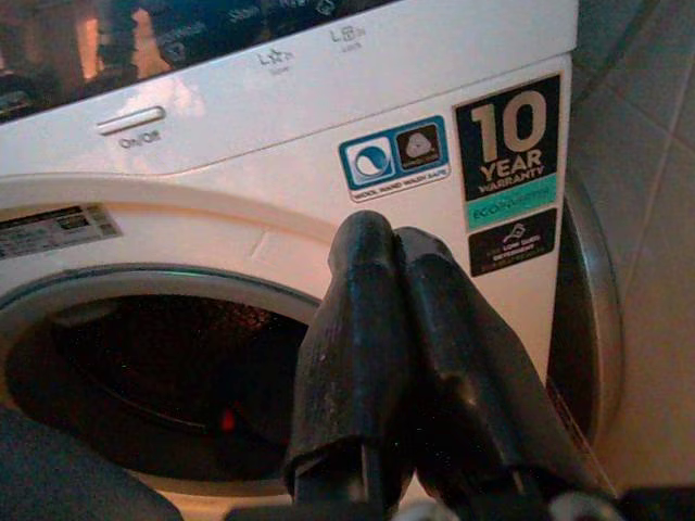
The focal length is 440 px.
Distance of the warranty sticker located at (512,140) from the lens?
About 20.5 centimetres.

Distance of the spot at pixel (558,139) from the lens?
About 20.7 centimetres.

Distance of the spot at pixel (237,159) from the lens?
About 20.1 centimetres.

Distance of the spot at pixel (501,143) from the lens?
About 20.5 centimetres.

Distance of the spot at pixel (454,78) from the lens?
About 18.8 centimetres.

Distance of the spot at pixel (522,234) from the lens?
About 23.6 centimetres.

